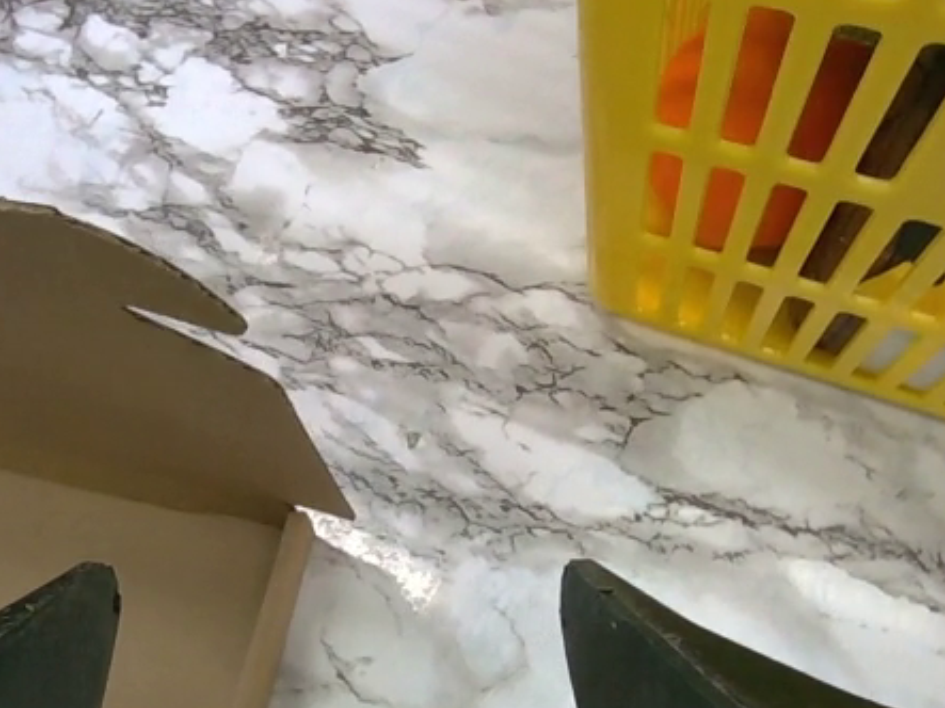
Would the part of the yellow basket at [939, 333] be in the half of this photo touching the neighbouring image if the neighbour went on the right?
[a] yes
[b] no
a

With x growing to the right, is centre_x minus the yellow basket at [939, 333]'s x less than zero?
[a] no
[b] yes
b

